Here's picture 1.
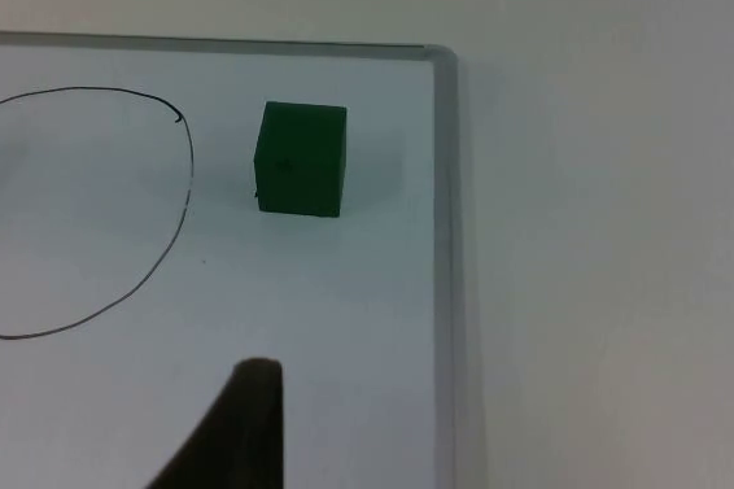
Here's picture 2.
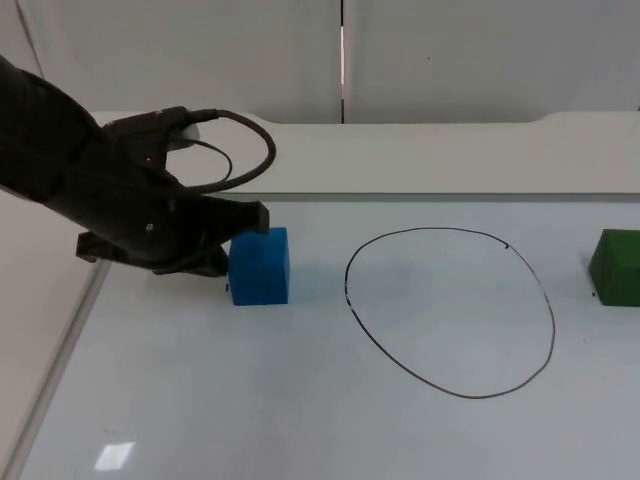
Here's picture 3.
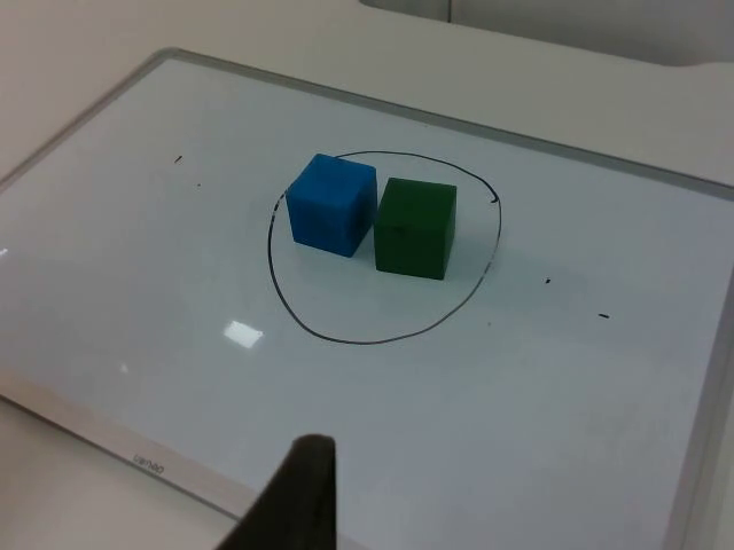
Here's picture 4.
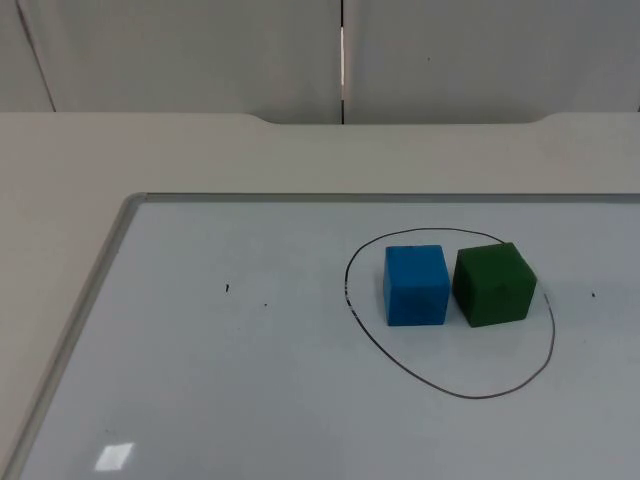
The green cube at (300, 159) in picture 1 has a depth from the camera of eighteen inches.
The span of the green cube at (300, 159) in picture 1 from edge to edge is two inches.
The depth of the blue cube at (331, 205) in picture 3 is nineteen inches.
